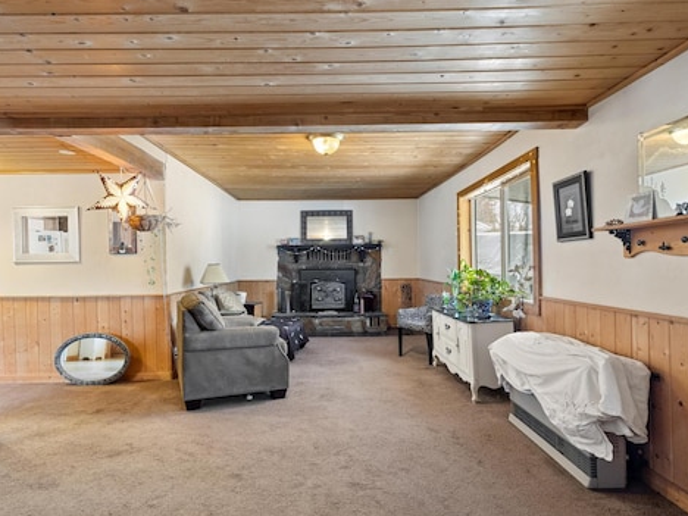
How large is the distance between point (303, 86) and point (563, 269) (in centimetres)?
223

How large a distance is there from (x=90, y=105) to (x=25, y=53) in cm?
70

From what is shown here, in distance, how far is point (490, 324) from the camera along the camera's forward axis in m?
3.89

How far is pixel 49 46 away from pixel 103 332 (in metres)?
3.49

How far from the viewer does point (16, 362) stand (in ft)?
15.5

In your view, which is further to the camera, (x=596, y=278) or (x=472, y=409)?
(x=472, y=409)

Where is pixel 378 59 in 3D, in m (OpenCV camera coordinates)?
(0.16, -0.97, 2.25)

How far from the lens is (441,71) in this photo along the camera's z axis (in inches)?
94.9

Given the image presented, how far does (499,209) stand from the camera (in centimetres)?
490

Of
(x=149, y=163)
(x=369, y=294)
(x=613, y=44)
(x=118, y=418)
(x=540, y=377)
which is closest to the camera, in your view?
(x=613, y=44)

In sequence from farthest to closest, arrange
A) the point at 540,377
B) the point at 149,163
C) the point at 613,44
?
the point at 149,163
the point at 540,377
the point at 613,44

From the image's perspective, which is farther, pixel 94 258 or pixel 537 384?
pixel 94 258

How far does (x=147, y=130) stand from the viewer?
2933mm

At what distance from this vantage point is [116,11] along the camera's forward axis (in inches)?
68.3

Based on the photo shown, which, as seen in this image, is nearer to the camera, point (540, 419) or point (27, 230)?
point (540, 419)

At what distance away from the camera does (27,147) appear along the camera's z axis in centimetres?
392

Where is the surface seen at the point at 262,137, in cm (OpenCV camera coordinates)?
(-76, -111, 419)

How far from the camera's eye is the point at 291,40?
2.02 meters

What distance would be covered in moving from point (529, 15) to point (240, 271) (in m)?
6.77

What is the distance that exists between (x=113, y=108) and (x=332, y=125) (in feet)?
4.50

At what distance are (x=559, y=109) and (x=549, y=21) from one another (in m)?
1.23

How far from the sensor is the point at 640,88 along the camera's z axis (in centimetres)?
253

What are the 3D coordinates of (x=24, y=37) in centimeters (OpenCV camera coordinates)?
(-136, -94, 191)
